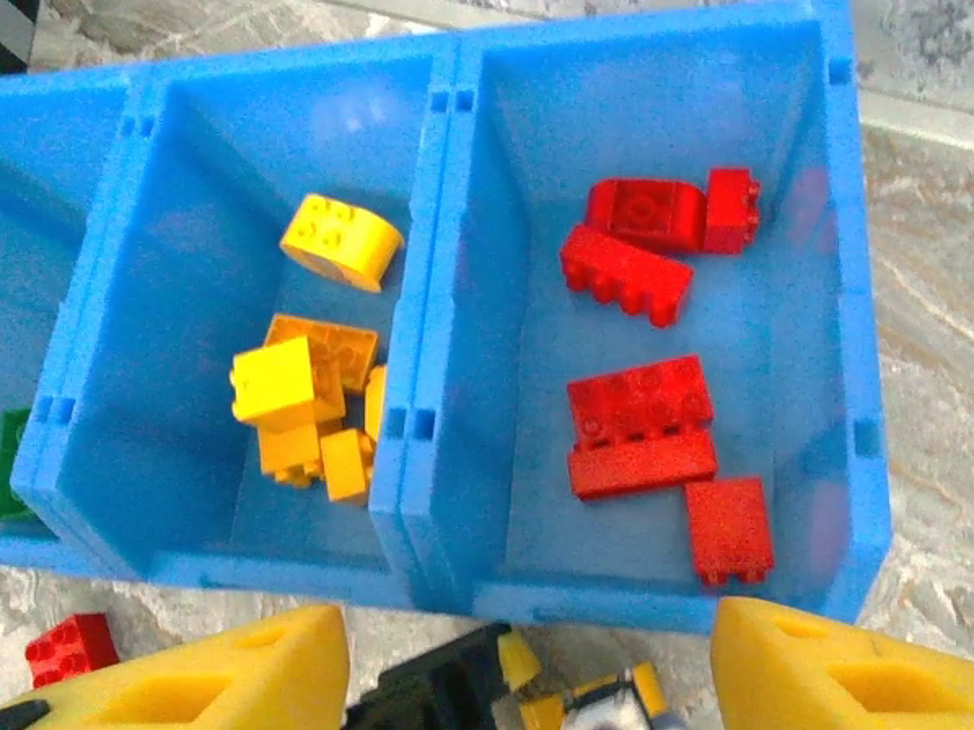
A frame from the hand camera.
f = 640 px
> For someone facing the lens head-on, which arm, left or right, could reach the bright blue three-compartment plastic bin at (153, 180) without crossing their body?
Right
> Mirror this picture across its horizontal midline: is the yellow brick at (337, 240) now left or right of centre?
Left
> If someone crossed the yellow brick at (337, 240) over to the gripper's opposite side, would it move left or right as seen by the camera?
Right
